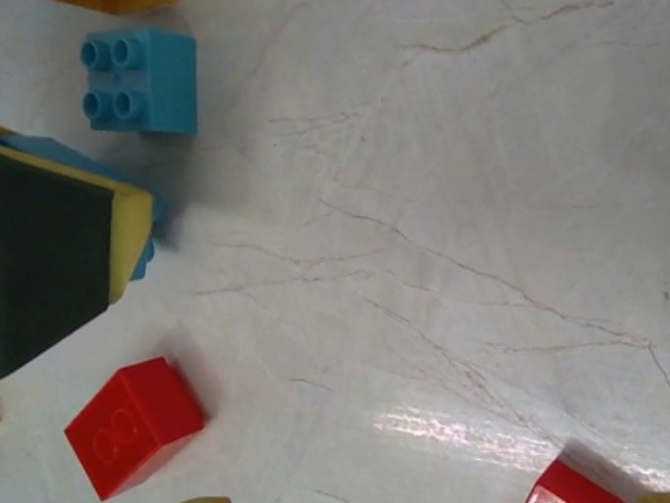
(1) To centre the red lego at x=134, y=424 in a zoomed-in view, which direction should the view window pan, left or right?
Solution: left
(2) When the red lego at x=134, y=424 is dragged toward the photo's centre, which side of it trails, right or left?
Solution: left
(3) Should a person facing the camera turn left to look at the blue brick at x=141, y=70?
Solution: no
